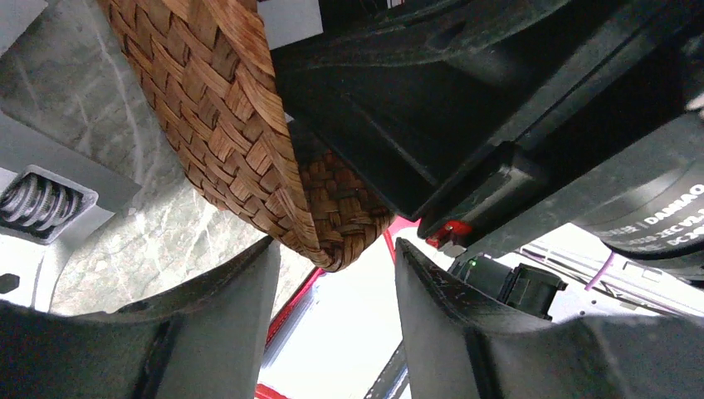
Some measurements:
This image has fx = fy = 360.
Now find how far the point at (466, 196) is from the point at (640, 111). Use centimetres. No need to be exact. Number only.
4

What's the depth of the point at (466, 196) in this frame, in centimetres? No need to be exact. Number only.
10

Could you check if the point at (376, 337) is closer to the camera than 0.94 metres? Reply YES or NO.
YES

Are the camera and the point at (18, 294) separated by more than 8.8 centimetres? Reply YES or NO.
YES

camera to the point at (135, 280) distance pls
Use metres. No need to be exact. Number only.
0.15

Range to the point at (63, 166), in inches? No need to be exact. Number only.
4

